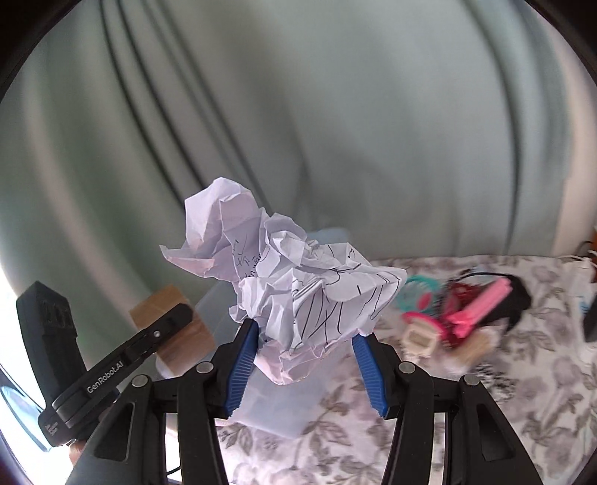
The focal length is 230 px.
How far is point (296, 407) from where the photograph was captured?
24.4cm

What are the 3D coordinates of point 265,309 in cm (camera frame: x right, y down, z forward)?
(-1.7, 2.2, 10.6)

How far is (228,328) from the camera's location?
36.5 cm

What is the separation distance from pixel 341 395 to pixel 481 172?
379 mm

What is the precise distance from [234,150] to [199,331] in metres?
0.358

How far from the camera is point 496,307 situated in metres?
0.229

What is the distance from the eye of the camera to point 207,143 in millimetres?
352

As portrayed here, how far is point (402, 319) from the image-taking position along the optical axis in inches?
13.57

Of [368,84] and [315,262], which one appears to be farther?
[368,84]

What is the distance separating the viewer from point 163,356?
156 mm

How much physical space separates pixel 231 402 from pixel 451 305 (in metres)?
0.313

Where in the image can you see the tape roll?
[153,306]

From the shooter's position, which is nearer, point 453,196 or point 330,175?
point 453,196

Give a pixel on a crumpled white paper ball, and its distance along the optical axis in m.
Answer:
(295, 276), 0.104 m

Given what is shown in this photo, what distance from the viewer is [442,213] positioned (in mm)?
333

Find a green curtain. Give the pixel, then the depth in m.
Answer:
(336, 112), 0.286 m

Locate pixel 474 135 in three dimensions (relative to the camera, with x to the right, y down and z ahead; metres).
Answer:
(0.228, -0.168, 0.204)

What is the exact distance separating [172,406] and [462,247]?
1.468 ft

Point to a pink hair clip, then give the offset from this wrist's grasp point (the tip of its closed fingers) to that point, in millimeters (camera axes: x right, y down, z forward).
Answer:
(481, 302), offset (234, 17, 99)

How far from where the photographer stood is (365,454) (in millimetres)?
199

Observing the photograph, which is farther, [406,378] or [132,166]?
[132,166]

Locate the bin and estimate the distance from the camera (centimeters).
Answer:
(269, 403), 20.3 centimeters

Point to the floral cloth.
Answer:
[544,407]
